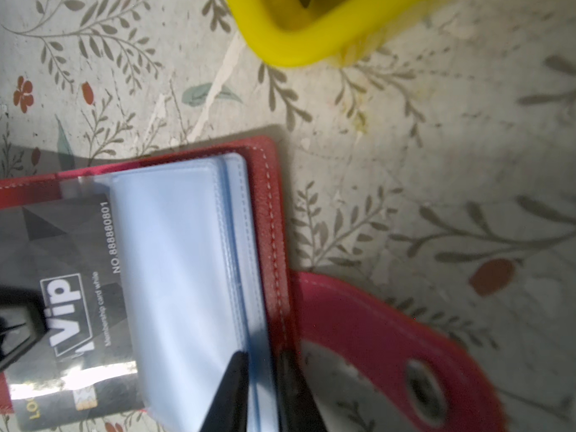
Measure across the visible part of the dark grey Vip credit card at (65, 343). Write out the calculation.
Physical span ≈ 8.4 cm
Edge pixels: (37, 203), (81, 419)
Span in the image = √((81 - 37)² + (419 - 203)²) = 220 px
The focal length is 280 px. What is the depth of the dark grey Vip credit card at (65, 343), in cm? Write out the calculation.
Distance = focal length · physical span / span in the image = 280 · 8.4 / 220 = 10.7 cm
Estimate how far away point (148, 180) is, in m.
0.098
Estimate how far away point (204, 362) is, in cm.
10.0
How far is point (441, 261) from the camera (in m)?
0.076
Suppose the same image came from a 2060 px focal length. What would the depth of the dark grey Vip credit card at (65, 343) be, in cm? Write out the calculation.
Distance = focal length · physical span / span in the image = 2060 · 8.4 / 220 = 78.7 cm
